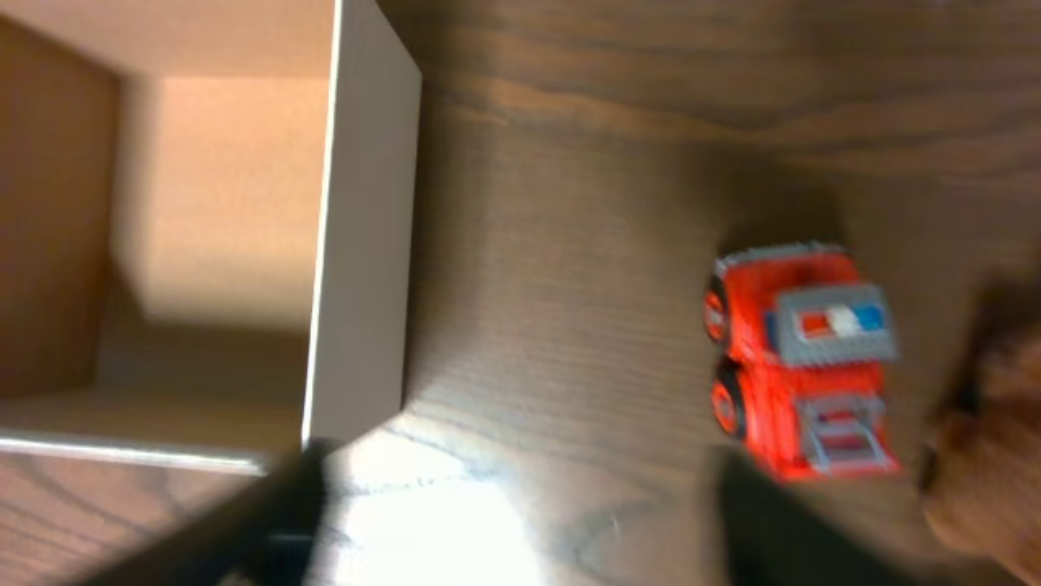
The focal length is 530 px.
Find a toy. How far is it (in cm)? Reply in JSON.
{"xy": [797, 319], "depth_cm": 19.5}
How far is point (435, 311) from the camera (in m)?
0.281
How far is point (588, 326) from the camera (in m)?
0.271
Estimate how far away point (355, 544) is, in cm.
28.2
